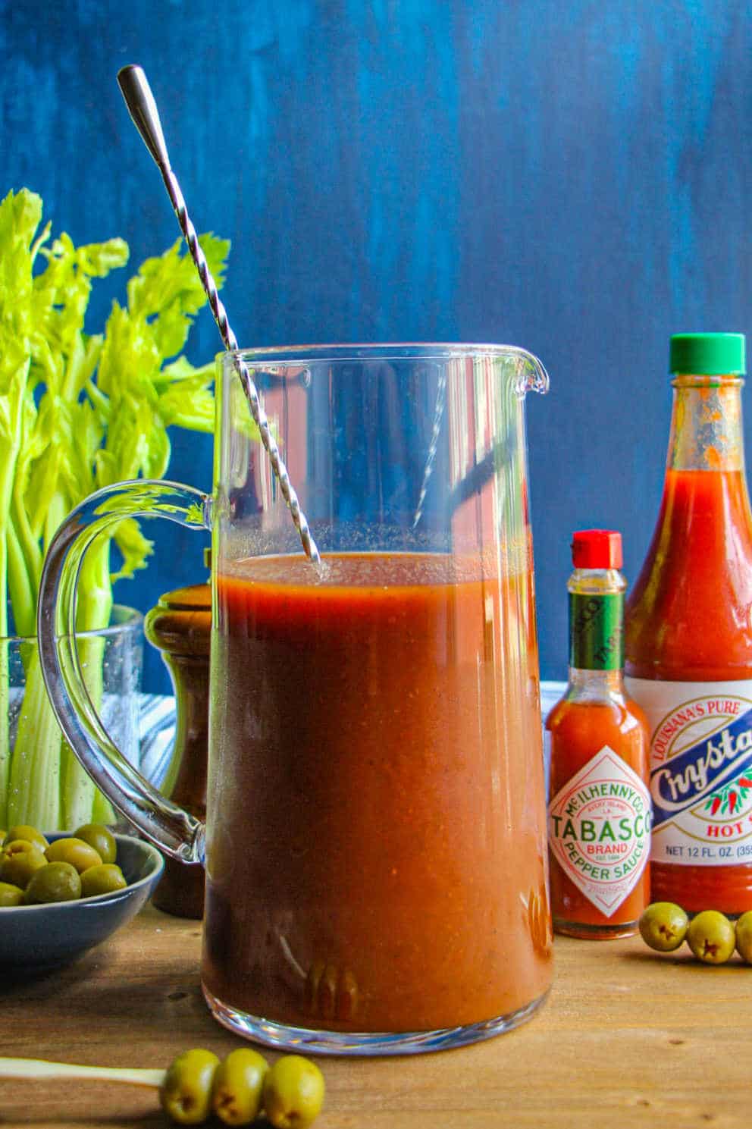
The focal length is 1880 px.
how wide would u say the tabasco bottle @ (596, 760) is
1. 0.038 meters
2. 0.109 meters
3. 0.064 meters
1.
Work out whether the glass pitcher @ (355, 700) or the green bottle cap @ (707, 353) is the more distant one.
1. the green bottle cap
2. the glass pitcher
1.
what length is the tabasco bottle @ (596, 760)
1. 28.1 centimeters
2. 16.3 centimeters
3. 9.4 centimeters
2.
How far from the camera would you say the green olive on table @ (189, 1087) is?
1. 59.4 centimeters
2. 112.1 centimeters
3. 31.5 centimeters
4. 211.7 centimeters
1.
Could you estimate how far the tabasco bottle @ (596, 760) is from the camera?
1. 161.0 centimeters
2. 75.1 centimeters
2.
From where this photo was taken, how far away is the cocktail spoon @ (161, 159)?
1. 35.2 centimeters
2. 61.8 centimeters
2.
